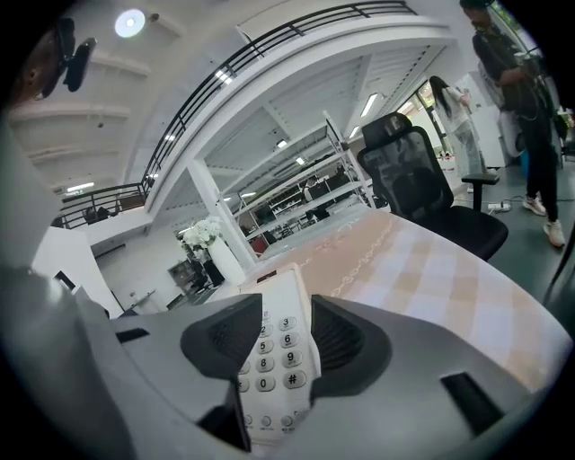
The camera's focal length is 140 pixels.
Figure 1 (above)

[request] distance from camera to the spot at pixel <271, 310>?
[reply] about 0.14 m
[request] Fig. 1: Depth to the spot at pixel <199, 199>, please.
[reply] about 4.26 m
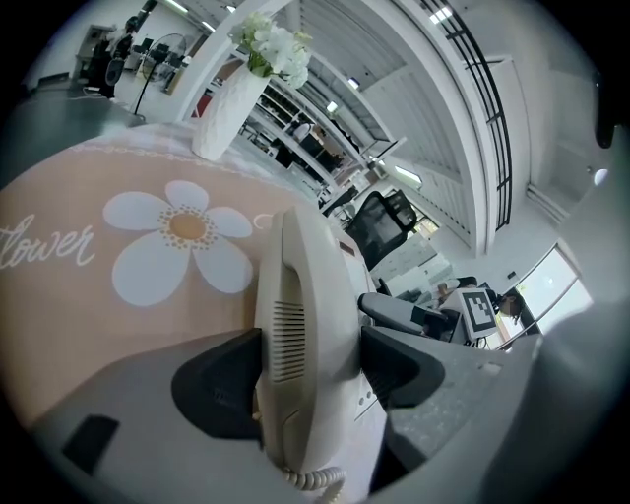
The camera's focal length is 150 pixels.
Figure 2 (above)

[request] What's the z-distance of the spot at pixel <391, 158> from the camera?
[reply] about 3.64 m
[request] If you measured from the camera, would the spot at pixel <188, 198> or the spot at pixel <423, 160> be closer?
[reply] the spot at pixel <188, 198>
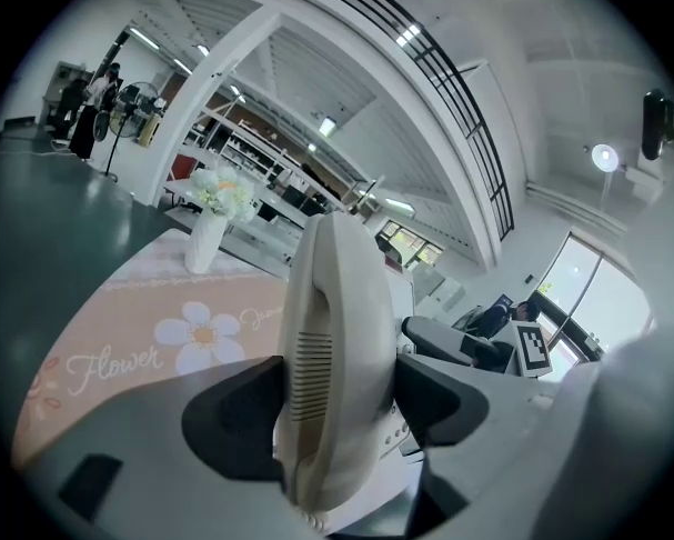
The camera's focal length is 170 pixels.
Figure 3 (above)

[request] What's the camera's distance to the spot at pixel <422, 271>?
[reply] about 3.84 m
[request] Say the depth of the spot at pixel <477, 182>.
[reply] about 1.74 m
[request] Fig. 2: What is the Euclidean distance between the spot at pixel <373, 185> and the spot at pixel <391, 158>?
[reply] about 1.28 m
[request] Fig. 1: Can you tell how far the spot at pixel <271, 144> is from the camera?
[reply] about 3.30 m
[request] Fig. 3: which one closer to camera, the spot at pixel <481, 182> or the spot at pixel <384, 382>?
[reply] the spot at pixel <384, 382>
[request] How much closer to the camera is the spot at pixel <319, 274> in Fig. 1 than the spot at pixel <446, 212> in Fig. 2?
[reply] 2.89 m
